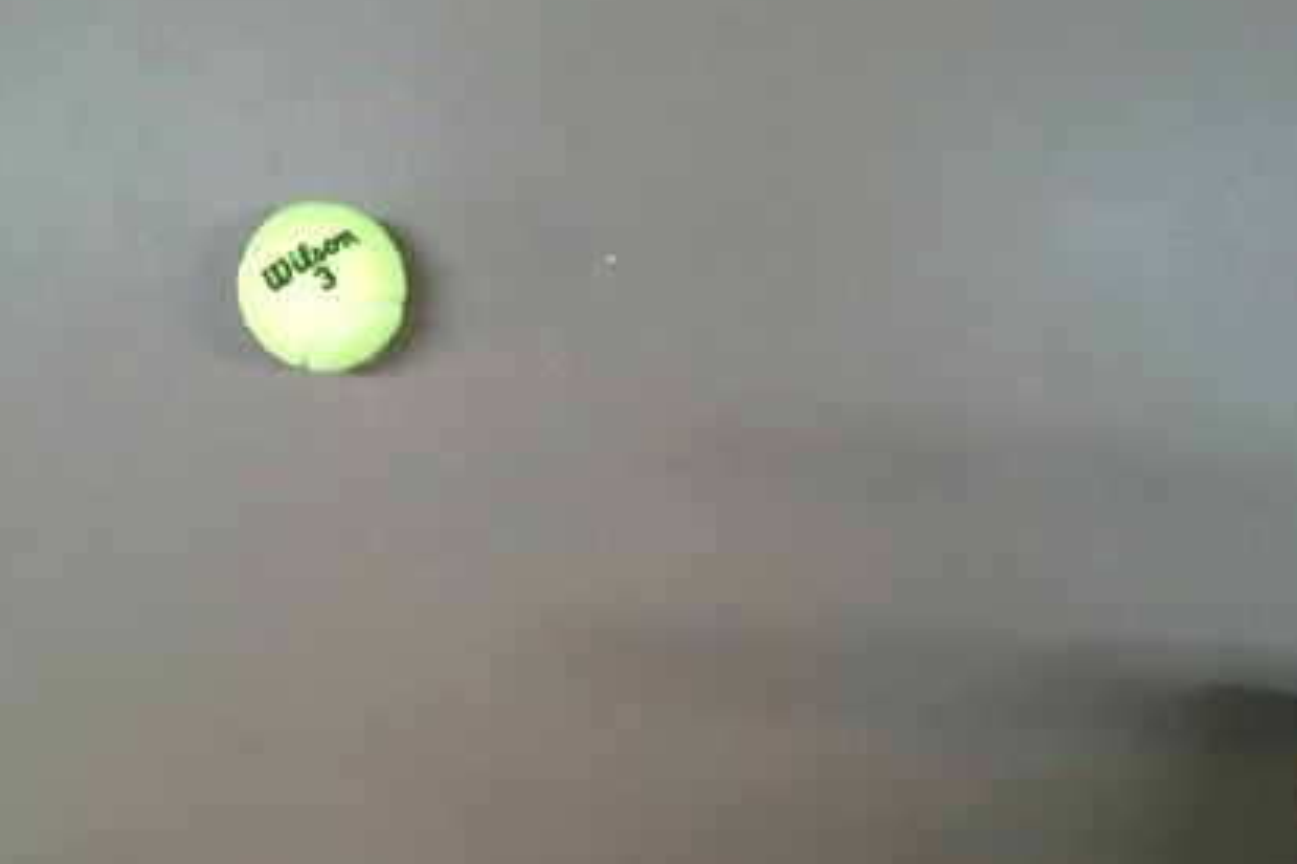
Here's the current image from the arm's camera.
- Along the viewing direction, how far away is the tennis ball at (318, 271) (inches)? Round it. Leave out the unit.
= 19
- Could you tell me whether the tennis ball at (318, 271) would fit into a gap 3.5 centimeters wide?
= no
